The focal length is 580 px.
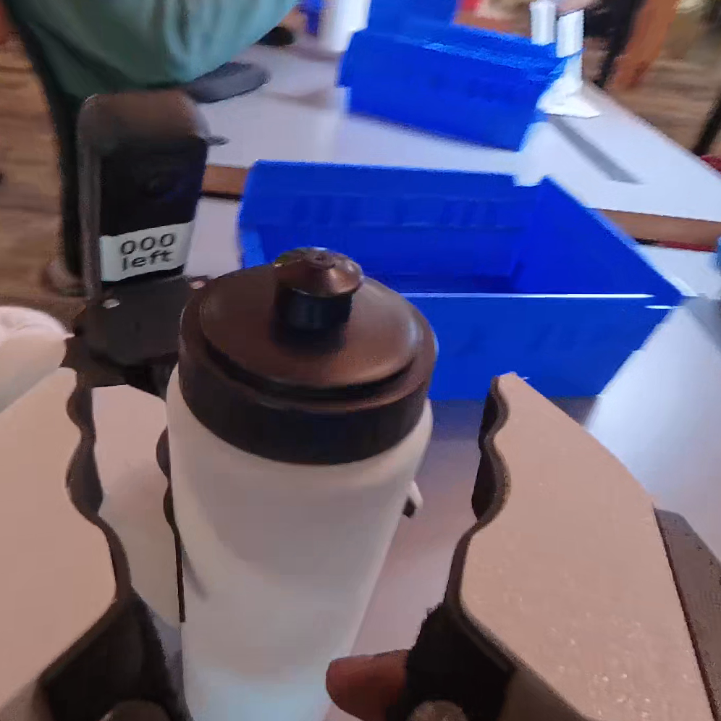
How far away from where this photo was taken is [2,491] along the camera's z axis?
0.265ft

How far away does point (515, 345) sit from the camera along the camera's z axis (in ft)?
1.405

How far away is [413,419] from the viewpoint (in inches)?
5.52

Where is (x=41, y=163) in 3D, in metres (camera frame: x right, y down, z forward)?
(-1.339, -0.813, 2.353)

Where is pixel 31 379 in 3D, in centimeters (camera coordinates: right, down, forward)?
(-18.5, 1.1, 30.5)

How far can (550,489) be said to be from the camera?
94mm

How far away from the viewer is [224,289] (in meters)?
0.145

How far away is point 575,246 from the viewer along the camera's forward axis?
21.42 inches

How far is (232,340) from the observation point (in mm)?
129

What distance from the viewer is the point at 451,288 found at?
0.596 metres

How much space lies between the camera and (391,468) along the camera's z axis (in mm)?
139

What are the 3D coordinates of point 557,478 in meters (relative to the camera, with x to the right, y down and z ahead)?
(0.031, 0.019, 0.097)
